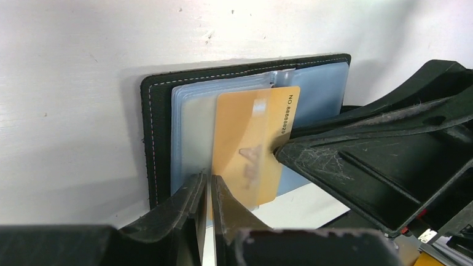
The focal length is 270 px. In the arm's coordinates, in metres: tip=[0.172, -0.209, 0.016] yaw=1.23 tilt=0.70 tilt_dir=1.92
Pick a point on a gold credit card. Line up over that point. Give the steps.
Gold credit card: at (255, 112)
Spot straight below the gripper: (197, 169)
Offset right in the picture ≈ 0.034 m
Offset up in the picture ≈ 0.032 m
Picture right, in the arm's axes = (cos(yaw), sin(yaw)) = (cos(1.23), sin(1.23)) = (0.334, 0.942)
Picture up, in the arm's axes = (-sin(yaw), cos(yaw)) = (-0.942, 0.334)
Move = offset right * picture right + offset up * picture up = 0.034 * (0.334, 0.942) + 0.032 * (-0.942, 0.334) = (-0.019, 0.043) m
New position = tip + move = (0.172, -0.209) + (-0.019, 0.043) = (0.153, -0.166) m
Distance to move = sqrt((-0.019)^2 + 0.043^2) = 0.047 m
Lined up before the move (within 0.02 m)? 0.047 >= 0.02, so no
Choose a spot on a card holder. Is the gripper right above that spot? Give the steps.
Card holder: at (157, 86)
Spot straight below the gripper: (197, 169)
Offset right in the picture ≈ -0.022 m
Offset up in the picture ≈ 0.054 m
Picture right, in the arm's axes = (cos(yaw), sin(yaw)) = (cos(1.23), sin(1.23)) = (0.334, 0.942)
Picture up, in the arm's axes = (-sin(yaw), cos(yaw)) = (-0.942, 0.334)
Move = offset right * picture right + offset up * picture up = -0.022 * (0.334, 0.942) + 0.054 * (-0.942, 0.334) = (-0.058, -0.003) m
New position = tip + move = (0.172, -0.209) + (-0.058, -0.003) = (0.114, -0.212) m
Distance to move = sqrt((-0.058)^2 + (-0.003)^2) = 0.058 m
Lined up (within 0.02 m)? 0.058 >= 0.02, so no
